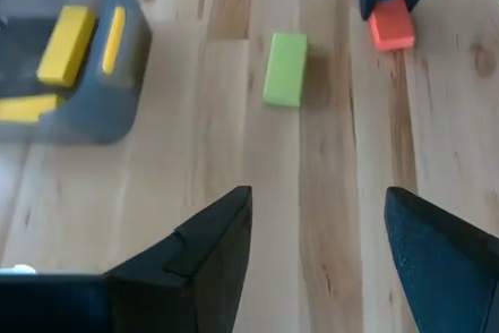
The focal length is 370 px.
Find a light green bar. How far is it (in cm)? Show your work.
Position in the image: (286, 69)
Endpoints: (267, 66), (303, 71)
Apparent size = √((303 − 267)² + (71 − 66)²) = 36 px
Actual size ≈ 2.9 cm
Distance from the camera = focal length × actual size / apparent size = 370 × 2.9 / 36 = 29.8 cm
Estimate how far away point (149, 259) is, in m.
0.063
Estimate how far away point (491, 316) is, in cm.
6.2
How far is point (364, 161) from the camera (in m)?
0.275
